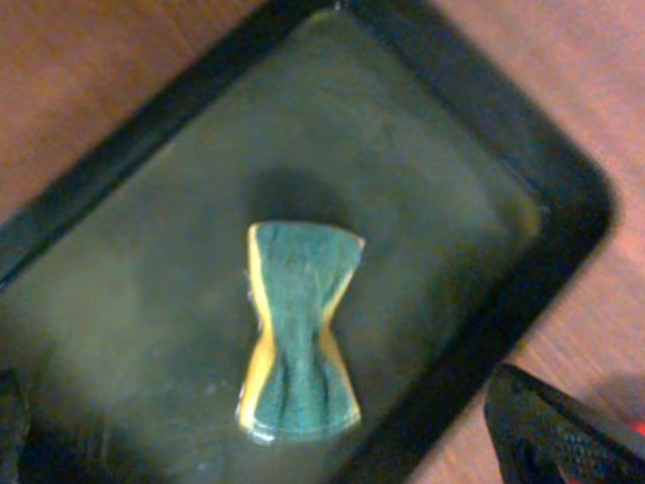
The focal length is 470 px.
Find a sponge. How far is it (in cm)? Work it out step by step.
Location: (300, 330)
Edges: (298, 439), (304, 222)
Size in pixels = √((304 - 298)² + (439 - 222)²) = 217 px
Real size ≈ 9.3 cm
Distance = focal length · real size / size in pixels = 470 · 9.3 / 217 = 20.1 cm
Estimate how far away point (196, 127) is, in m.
0.242
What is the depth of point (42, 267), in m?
0.219
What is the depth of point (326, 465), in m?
0.222
